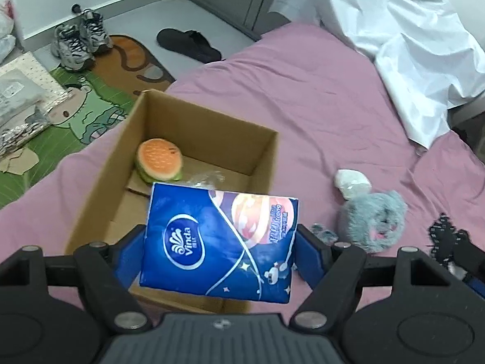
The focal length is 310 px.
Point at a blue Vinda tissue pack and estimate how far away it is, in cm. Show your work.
Location: (220, 245)
Opposite edges: (144, 235), (292, 252)
Size in the image = √((292 - 144)² + (252 - 235)²) = 149 px
Real size ≈ 6.5 cm
Depth = focal length · real size / size in the image = 310 · 6.5 / 149 = 13.5 cm
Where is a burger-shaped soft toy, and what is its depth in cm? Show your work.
Location: (159, 160)
Opposite edges: (134, 163), (182, 158)
Size in the image = √((182 - 134)² + (163 - 158)²) = 48 px
Real size ≈ 5.5 cm
Depth = focal length · real size / size in the image = 310 · 5.5 / 48 = 35.5 cm
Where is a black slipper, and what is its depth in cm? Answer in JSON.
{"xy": [189, 44], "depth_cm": 117.6}
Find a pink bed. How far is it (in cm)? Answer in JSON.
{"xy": [307, 96], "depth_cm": 50.8}
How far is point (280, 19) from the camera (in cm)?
126.1
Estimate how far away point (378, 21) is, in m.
0.662
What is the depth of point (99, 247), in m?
0.097
